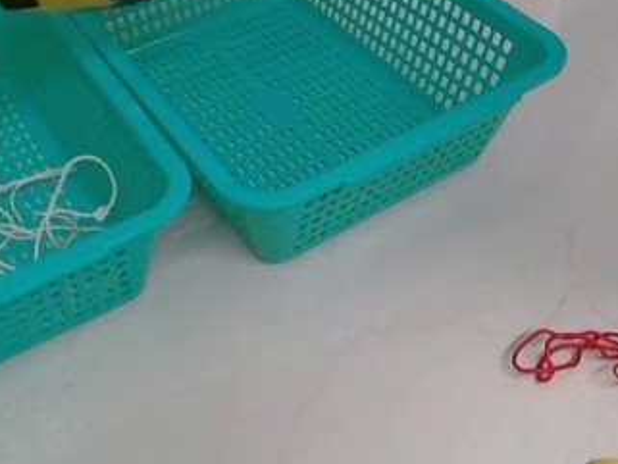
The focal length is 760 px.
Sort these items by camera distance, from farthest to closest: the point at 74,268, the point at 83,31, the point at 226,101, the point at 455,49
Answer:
1. the point at 226,101
2. the point at 455,49
3. the point at 83,31
4. the point at 74,268

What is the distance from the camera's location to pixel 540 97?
63.5 centimetres

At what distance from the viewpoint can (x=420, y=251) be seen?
1.728 feet

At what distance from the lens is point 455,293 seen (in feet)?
1.652

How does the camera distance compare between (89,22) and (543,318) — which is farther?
(89,22)

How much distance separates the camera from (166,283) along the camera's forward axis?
0.505 metres

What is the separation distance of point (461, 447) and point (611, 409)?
0.305 ft

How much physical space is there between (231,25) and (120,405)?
1.269 ft

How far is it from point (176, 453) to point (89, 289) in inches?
4.22

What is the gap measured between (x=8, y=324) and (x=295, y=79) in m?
0.329

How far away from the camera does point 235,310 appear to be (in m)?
0.492

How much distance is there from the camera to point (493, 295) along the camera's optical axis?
19.80 inches

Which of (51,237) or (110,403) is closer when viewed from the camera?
(110,403)

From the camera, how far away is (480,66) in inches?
22.14

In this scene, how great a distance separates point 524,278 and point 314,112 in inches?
8.45

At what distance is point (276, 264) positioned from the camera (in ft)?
1.697

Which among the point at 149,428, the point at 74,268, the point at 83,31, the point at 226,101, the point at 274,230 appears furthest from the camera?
the point at 226,101

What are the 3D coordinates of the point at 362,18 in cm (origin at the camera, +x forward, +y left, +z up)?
(65.0, -4.6, 18.4)

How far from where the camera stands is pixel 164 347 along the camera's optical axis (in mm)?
474

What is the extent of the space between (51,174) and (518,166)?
1.160 ft

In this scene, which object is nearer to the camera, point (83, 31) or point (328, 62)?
point (83, 31)

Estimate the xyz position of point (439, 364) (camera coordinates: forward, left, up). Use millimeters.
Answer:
(468, -79, -81)

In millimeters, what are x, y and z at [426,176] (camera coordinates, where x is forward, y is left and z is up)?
(537, -82, 39)
